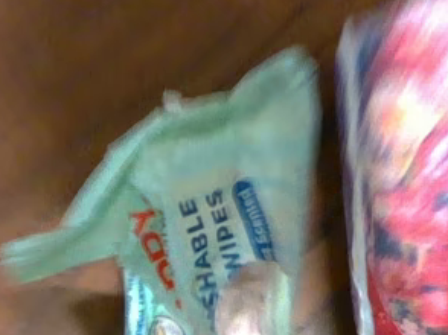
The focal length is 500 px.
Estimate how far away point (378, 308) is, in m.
0.108
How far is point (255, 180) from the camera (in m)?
0.137
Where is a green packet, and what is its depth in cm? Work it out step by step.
Pixel: (188, 207)
Endpoints: (0, 262), (299, 260)
Span in the image = √((299 - 0)² + (262 - 260)²) = 299 px
Actual span ≈ 8.2 cm
Distance from the camera = focal length · actual span / span in the image = 500 · 8.2 / 299 = 13.7 cm
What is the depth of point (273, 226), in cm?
13.8
